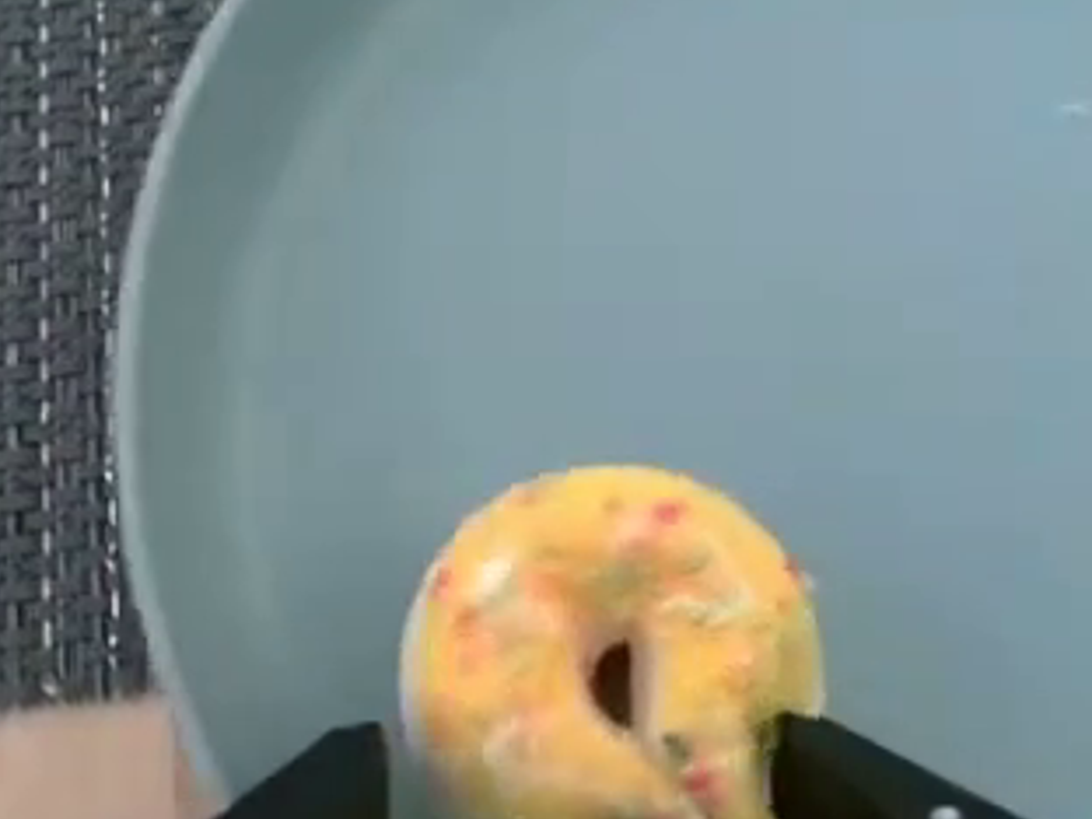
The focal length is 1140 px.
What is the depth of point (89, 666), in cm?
13.0
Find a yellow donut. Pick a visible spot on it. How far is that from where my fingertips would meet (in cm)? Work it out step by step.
Where the fingertips would meet: at (569, 749), depth ≈ 11.0 cm
Yellow donut: at (607, 817), depth ≈ 10.0 cm
Forward = object depth − fingertip depth = 10.0 − 11.0 = -1.0 cm
Right of the fingertips ≈ 0.2 cm
Down from the fingertips ≈ 0.4 cm
Distance = √(forward² + right² + down²) = √((-1.0)² + 0.2² + 0.4²) = 1.1 cm
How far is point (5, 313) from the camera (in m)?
0.140
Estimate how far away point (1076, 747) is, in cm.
13.1
